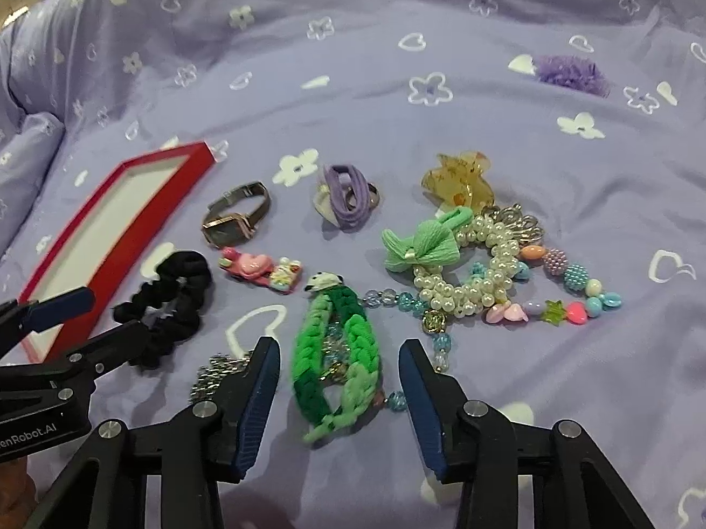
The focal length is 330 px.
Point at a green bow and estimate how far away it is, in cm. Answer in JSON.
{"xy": [437, 262], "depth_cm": 15.5}
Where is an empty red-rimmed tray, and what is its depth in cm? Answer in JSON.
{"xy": [77, 235], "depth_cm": 36.2}
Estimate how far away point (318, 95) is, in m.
0.332
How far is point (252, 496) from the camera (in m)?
0.106
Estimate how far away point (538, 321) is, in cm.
13.4
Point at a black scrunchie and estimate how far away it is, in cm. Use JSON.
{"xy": [175, 294], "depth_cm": 20.7}
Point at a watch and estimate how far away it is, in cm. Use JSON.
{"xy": [236, 216], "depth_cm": 23.0}
